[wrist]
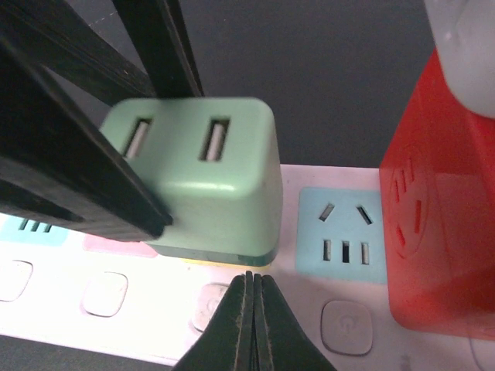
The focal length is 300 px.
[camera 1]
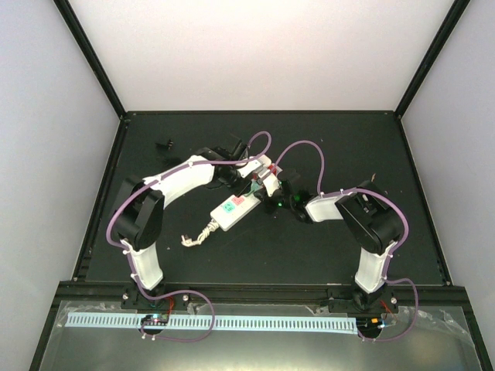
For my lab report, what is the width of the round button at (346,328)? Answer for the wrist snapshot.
About 1.5 centimeters.

